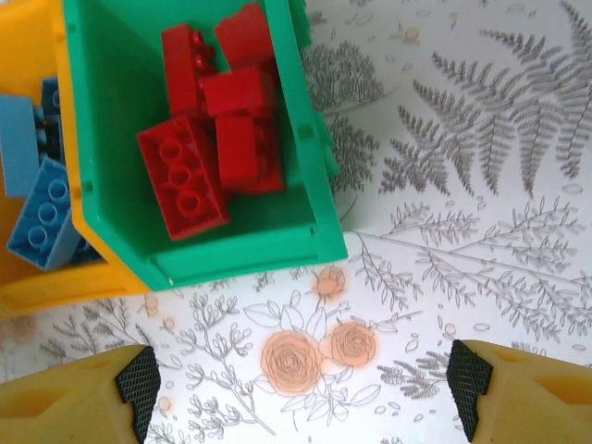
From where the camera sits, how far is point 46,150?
9.57 inches

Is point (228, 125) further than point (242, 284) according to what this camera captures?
No

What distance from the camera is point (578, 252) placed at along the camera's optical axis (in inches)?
7.52

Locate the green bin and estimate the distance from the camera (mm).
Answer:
(245,251), 195 mm

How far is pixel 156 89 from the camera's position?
0.250 m

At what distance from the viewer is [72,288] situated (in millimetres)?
228

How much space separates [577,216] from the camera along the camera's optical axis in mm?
192

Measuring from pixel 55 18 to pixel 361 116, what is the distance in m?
0.181

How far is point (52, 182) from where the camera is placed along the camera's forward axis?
223mm

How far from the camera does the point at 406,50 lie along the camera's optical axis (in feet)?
0.732

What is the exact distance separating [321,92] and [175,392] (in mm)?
224

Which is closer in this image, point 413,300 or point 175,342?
point 413,300

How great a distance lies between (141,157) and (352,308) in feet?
0.517

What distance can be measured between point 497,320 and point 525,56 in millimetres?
151

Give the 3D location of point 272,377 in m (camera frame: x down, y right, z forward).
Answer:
(0.099, -0.017, 0.229)

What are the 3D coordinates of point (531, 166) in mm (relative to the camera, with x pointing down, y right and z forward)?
(-31, 130, 200)

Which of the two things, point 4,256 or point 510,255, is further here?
point 4,256

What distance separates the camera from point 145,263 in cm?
20.0
